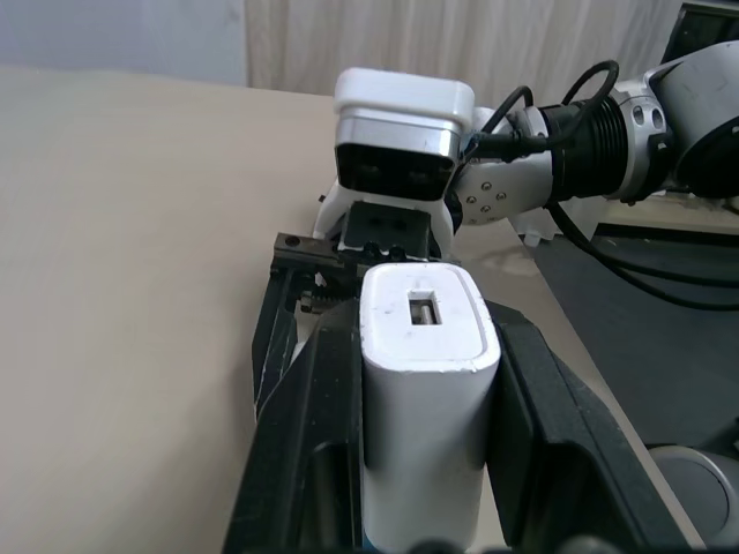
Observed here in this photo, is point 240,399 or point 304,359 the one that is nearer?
point 304,359

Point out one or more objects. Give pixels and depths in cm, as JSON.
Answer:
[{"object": "charger", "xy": [424, 380], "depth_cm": 6.7}]

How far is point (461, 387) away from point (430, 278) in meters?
0.03

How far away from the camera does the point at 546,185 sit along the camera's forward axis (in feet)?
0.86

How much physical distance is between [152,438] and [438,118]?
154mm

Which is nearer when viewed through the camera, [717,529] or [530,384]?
[530,384]

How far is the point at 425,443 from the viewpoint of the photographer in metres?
0.07

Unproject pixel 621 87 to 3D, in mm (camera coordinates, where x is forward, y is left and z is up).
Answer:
(254, -144, 109)

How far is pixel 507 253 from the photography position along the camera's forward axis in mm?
320

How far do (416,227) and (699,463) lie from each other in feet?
0.99

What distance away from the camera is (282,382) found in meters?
0.07

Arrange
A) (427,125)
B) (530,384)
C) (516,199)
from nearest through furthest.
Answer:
(530,384) → (427,125) → (516,199)

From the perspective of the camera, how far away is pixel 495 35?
126.2 cm

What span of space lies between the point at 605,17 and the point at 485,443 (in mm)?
1531

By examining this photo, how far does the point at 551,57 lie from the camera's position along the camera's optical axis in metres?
1.30

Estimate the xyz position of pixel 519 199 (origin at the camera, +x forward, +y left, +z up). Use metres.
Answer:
(0.271, -0.091, 0.048)

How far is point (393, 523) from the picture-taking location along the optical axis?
0.08 metres

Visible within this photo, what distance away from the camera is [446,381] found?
67mm
